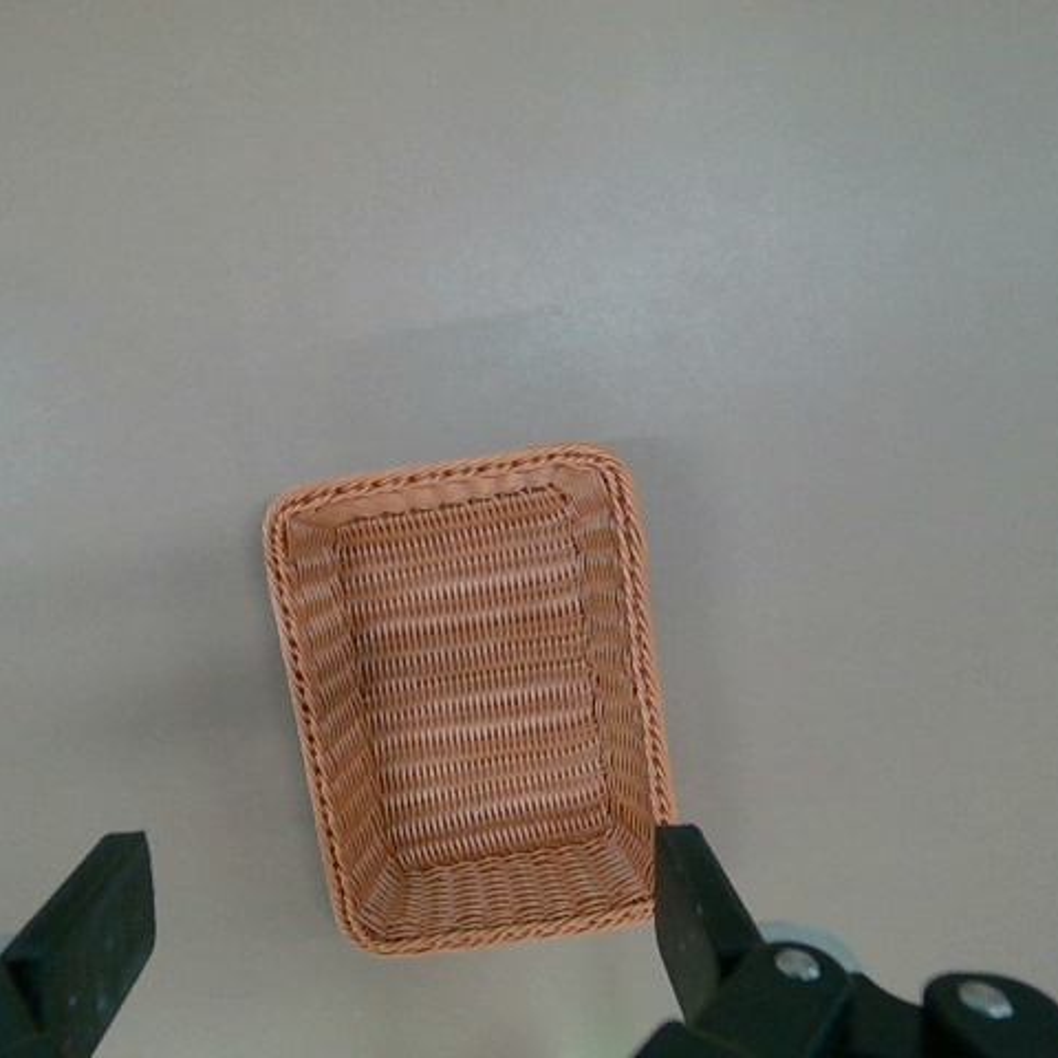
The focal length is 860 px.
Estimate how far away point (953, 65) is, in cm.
55.0
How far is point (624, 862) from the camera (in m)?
0.62
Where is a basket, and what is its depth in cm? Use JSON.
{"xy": [463, 600], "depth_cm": 61.7}
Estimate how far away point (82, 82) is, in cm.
57.0
